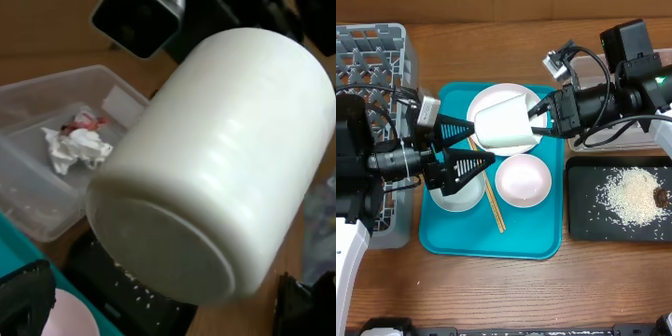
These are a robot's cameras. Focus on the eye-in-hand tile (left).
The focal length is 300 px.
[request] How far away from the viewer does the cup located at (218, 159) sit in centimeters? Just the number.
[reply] 8
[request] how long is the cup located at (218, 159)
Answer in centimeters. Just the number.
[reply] 11
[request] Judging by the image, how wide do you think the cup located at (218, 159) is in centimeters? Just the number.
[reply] 6
